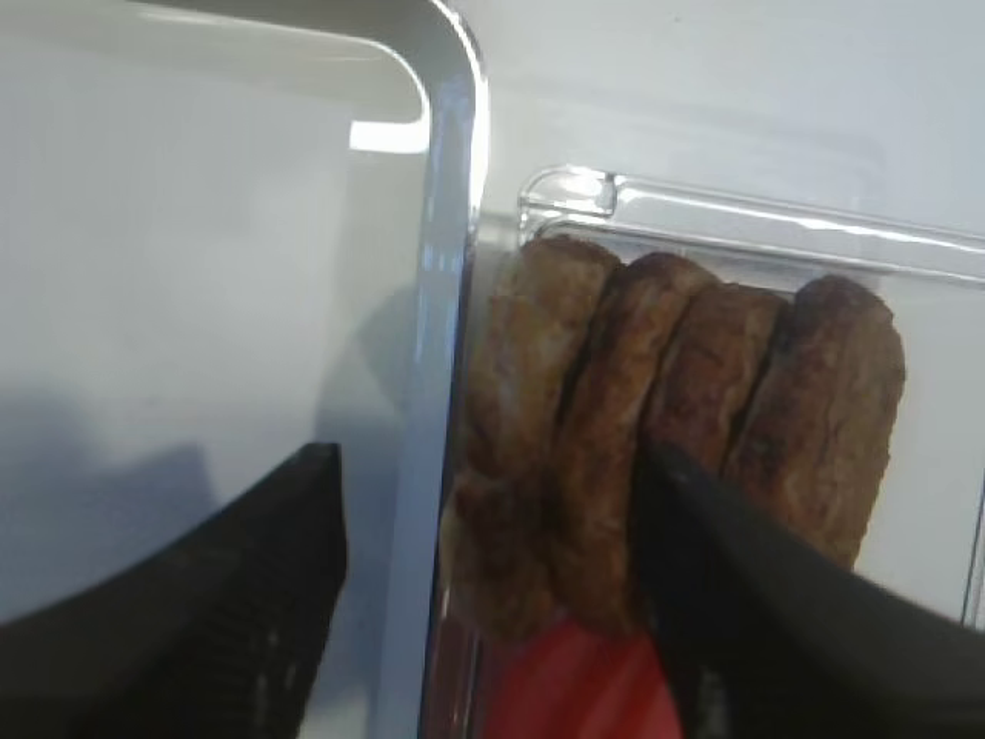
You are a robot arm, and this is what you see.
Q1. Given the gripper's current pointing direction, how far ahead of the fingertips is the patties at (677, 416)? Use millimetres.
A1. approx. 30 mm

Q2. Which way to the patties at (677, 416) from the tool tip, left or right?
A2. right

